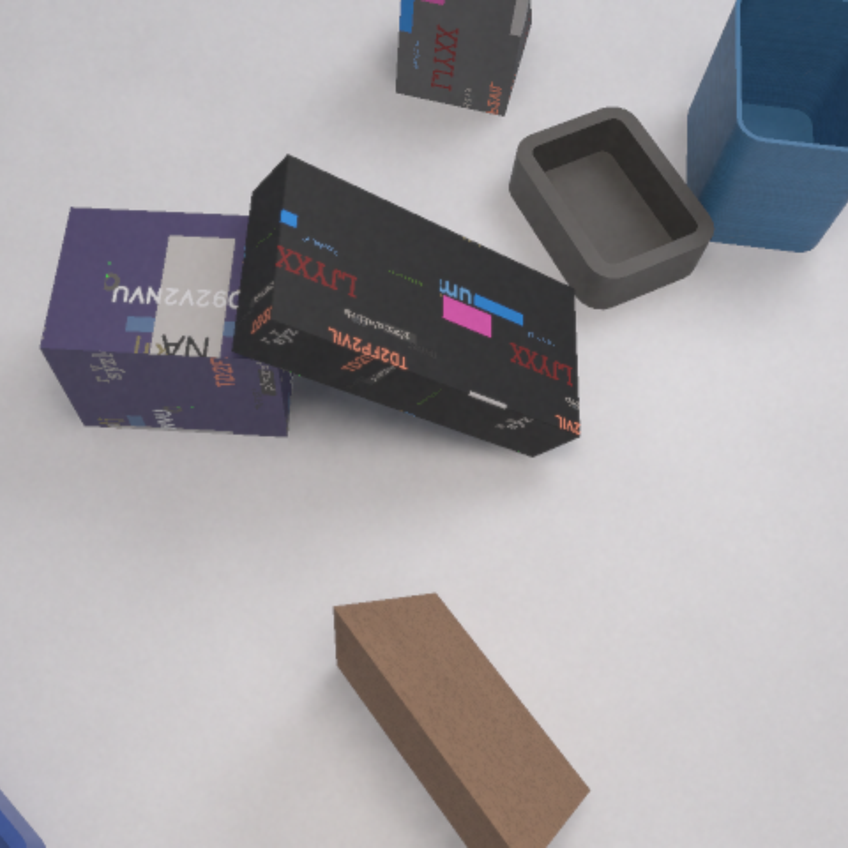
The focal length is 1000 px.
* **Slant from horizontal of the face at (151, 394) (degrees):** 90°
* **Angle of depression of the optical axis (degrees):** 65°
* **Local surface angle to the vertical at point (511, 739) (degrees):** 29°
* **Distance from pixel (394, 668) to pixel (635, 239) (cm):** 28.2 cm
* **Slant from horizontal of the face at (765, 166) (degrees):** 90°
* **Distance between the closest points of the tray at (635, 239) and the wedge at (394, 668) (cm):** 16.7 cm
